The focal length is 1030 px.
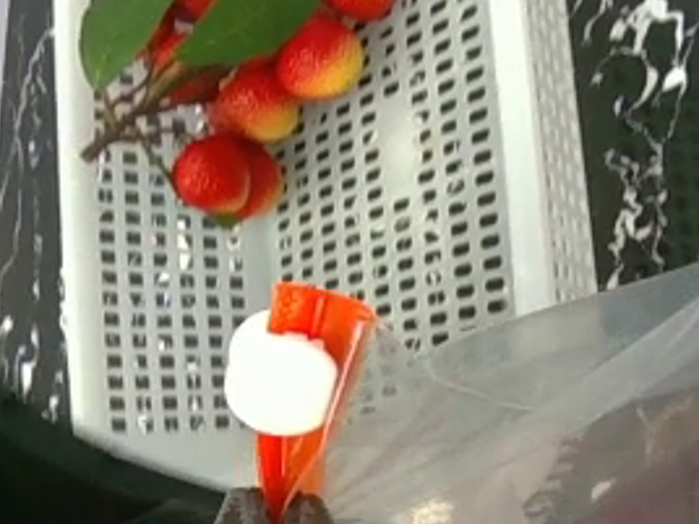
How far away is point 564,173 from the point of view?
0.391 metres

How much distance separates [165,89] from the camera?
0.469 meters

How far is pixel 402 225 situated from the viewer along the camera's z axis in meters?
0.491

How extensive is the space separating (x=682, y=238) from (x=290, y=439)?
294mm

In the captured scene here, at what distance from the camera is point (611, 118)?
425 millimetres

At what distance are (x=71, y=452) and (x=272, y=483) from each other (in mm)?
135

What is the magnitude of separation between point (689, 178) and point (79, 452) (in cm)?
25.6

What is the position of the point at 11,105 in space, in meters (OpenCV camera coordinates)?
(-0.253, -0.116, 0.769)

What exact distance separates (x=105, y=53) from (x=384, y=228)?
0.491 feet

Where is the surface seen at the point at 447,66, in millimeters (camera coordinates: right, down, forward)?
(44, -88, 483)

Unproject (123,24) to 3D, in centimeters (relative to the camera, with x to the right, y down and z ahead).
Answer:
(-9.7, -10.0, 44.4)

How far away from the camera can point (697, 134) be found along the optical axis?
1.311ft

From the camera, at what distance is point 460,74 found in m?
0.473

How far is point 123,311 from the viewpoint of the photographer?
1.645 feet

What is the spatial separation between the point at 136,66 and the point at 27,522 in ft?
1.087

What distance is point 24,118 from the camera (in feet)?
2.464

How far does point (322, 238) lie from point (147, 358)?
10.6cm

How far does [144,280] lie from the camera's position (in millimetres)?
512
